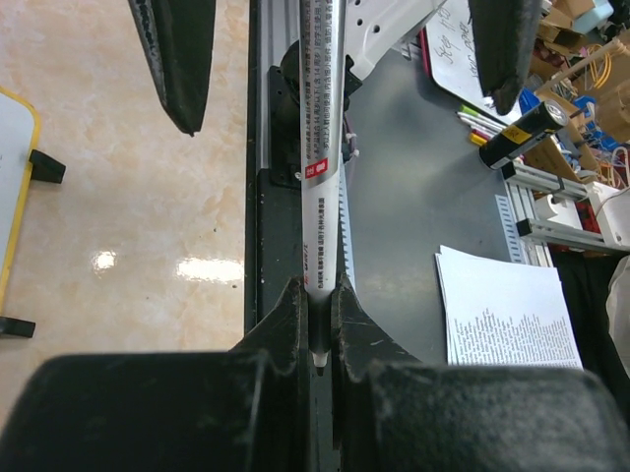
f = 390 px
Measured from the camera, the spot at pixel <510, 310> sits behind the spot at pixel <155, 45> by 54 cm.
In the real scene, the spot at pixel <563, 152> and the spot at pixel <158, 215> are separated by 248 cm, point to point.
Of the spot at pixel <563, 152> and the spot at pixel <439, 238>, the one in front from the camera's view is the spot at pixel <439, 238>.
The camera depth at the spot at pixel <114, 85> is 45 cm.
